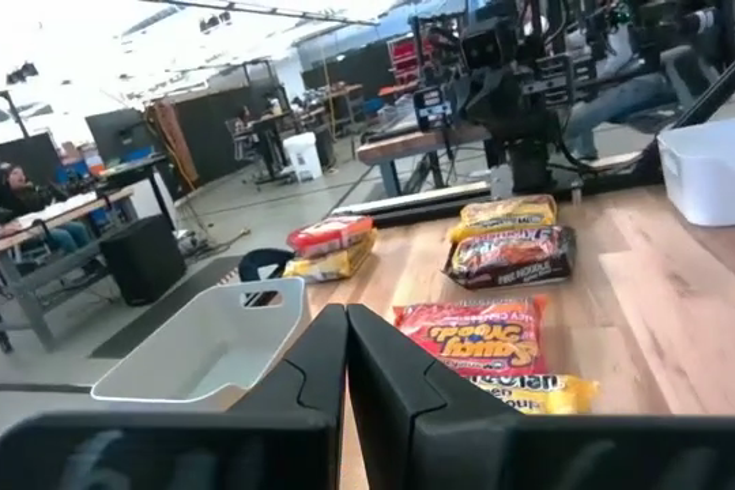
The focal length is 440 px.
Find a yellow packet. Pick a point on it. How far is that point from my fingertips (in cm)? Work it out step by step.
Where the fingertips would meet: pixel (350, 325), depth ≈ 11.0 cm
Yellow packet: pixel (526, 211), depth ≈ 56.7 cm
Ahead = object depth - fingertip depth = 56.7 - 11.0 = 45.7 cm
Right of the fingertips ≈ 27.0 cm
Down from the fingertips ≈ -6.7 cm
Straight-line distance = √(ahead² + right² + down²) = √(45.7² + 27.0² + (-6.7)²) = 53.5 cm
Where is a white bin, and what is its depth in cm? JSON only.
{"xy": [707, 188], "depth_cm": 45.1}
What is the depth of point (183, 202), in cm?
546.4
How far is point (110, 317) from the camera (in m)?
3.484
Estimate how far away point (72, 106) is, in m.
4.850
